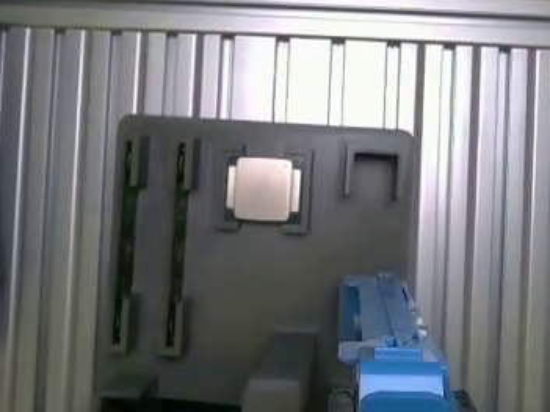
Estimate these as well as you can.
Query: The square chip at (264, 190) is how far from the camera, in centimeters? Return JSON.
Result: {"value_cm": 41.6}
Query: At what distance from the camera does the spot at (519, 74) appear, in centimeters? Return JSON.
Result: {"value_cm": 41.9}
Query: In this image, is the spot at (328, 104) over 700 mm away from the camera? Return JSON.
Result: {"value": false}
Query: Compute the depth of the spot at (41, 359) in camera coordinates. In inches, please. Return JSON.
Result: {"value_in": 18.1}
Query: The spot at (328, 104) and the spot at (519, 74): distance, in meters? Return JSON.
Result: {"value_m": 0.138}
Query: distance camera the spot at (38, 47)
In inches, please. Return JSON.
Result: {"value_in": 17.8}
